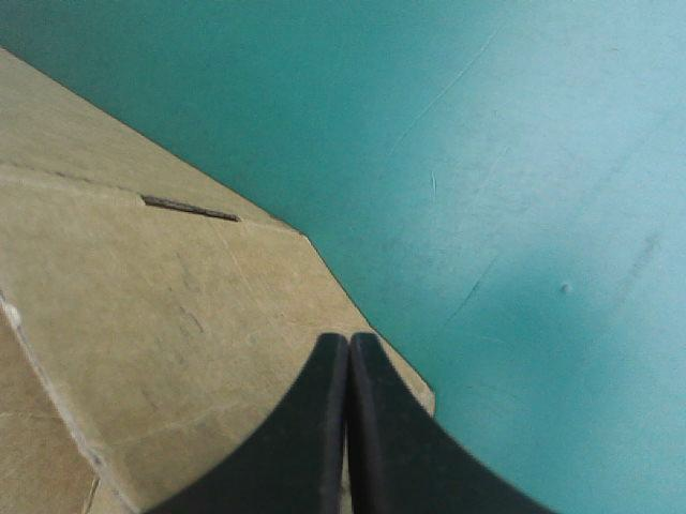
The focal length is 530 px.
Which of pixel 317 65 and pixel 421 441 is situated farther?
pixel 317 65

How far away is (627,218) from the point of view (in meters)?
0.23

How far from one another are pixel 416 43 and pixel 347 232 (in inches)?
3.93

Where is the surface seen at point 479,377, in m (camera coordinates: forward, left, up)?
(0.245, -0.064, -0.067)

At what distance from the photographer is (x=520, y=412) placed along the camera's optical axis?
0.24m

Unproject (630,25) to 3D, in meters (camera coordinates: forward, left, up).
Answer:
(0.230, -0.124, 0.089)

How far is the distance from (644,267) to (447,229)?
8.3 cm

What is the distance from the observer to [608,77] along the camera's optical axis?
23.2 centimetres

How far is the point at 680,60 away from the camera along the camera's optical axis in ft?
0.73

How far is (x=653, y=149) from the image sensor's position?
225mm

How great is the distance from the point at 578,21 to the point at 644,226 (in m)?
0.10

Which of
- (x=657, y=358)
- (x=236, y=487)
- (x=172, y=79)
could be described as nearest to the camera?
(x=236, y=487)

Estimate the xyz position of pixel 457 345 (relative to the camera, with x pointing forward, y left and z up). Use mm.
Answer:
(249, -54, -53)

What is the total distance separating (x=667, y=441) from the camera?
219 millimetres

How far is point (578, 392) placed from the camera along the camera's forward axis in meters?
0.23

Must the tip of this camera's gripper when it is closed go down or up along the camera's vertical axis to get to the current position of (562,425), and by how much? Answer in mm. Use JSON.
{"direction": "down", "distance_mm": 52}

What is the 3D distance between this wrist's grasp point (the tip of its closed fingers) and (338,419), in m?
0.04

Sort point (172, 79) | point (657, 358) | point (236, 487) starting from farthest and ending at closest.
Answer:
1. point (172, 79)
2. point (657, 358)
3. point (236, 487)

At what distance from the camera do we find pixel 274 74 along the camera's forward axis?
0.29 metres

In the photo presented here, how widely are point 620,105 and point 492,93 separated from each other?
5.4 centimetres

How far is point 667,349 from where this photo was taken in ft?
0.72

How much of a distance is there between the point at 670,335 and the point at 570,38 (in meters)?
0.14

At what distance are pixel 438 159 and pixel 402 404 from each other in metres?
0.18

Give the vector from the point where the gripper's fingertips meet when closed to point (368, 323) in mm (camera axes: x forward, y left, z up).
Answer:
(139, -12, -13)

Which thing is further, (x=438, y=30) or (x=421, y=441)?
(x=438, y=30)

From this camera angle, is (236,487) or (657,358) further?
(657,358)

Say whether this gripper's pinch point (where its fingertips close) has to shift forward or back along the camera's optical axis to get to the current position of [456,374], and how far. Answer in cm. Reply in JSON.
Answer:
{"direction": "forward", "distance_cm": 12.7}
